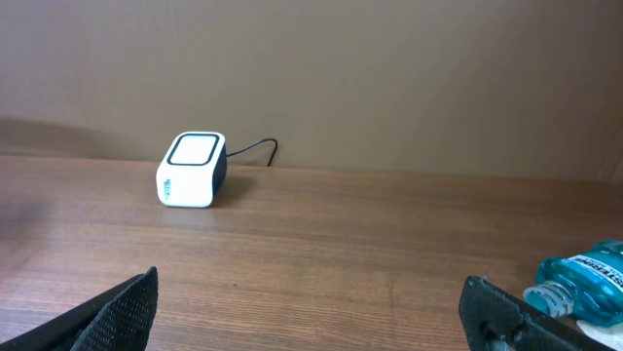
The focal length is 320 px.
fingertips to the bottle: 33 cm.
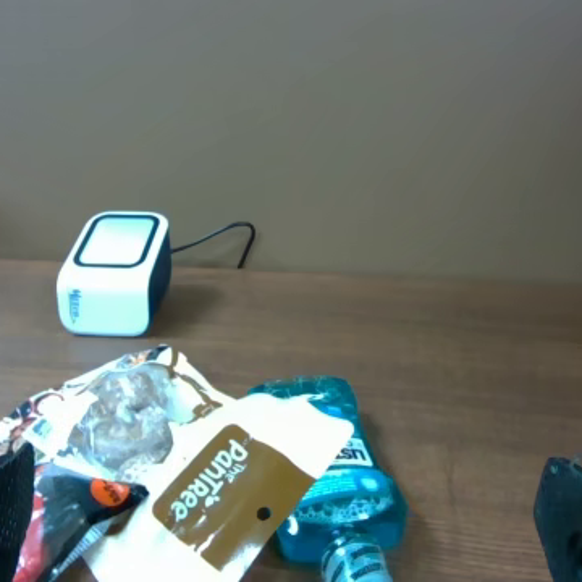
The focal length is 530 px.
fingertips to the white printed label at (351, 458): 22 cm.
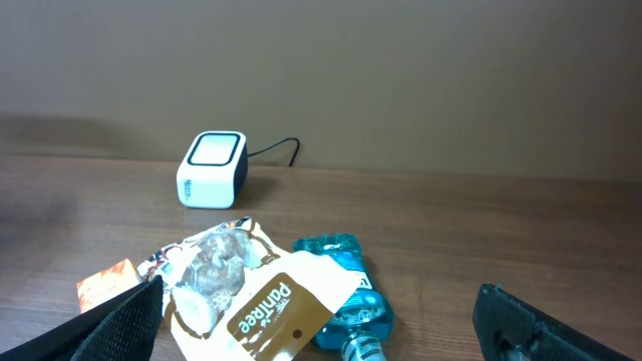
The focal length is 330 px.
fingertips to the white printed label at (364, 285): 22 cm.
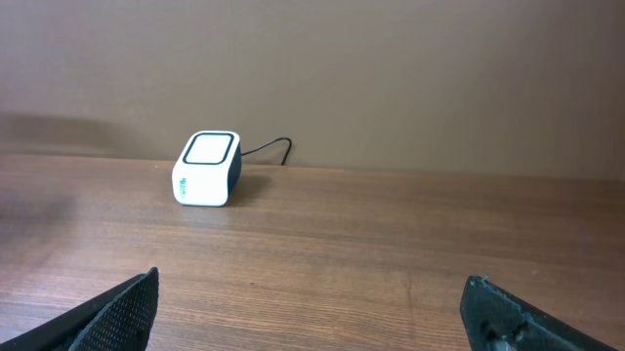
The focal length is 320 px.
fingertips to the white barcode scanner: 42 cm.
